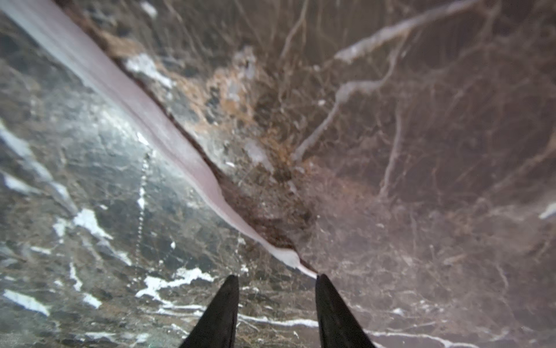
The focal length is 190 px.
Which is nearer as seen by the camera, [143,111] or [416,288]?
[143,111]

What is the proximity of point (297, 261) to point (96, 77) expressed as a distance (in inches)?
4.38

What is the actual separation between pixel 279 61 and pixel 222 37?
0.059ft

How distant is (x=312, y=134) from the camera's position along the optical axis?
2.89 inches

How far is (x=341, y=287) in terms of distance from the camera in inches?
4.85

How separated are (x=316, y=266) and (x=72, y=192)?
0.395 feet

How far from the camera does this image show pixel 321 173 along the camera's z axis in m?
0.082

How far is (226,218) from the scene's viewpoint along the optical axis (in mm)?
92

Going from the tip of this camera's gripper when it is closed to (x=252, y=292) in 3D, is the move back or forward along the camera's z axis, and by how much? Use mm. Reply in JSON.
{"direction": "forward", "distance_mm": 28}

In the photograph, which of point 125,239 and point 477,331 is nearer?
point 125,239

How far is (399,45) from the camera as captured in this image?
0.060m

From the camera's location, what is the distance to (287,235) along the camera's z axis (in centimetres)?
9.9

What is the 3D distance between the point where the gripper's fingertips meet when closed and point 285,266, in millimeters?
18

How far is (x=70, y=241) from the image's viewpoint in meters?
0.095

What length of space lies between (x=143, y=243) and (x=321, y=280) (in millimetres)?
88

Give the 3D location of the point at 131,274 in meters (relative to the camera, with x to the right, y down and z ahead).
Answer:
(-0.082, 0.052, 0.109)

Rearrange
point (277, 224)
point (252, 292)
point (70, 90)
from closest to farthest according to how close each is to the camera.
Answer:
point (70, 90) < point (277, 224) < point (252, 292)

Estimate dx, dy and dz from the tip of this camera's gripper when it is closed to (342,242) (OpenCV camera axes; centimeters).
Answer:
(3.6, -1.7, 0.9)

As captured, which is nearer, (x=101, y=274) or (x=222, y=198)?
(x=222, y=198)

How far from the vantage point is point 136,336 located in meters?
0.145

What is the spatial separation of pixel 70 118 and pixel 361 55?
100 millimetres

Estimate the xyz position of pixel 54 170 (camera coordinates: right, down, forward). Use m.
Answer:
(-0.088, -0.002, 0.076)

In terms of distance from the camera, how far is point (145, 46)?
5.8 cm

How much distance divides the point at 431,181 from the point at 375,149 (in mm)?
32

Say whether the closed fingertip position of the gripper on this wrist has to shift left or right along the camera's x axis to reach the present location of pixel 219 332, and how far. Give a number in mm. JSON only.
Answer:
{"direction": "left", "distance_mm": 19}

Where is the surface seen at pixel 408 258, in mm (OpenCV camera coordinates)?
(75, 45, 111)

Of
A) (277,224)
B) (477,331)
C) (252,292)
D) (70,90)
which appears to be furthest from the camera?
(477,331)
